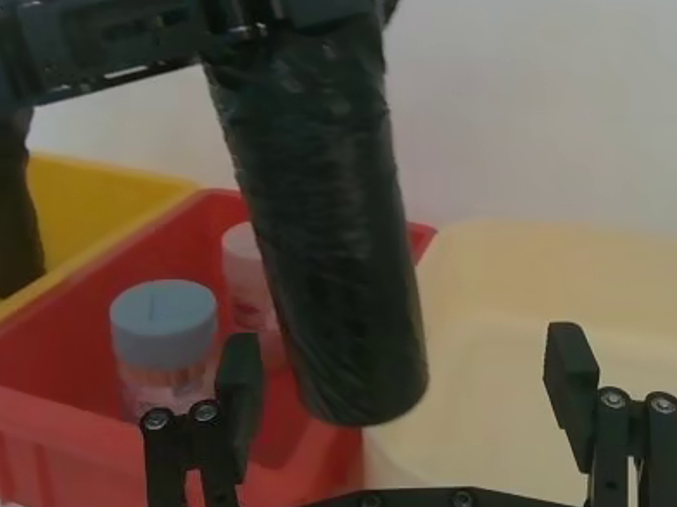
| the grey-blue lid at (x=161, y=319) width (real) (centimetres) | 4.6 |
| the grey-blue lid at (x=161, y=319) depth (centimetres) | 30.5 |
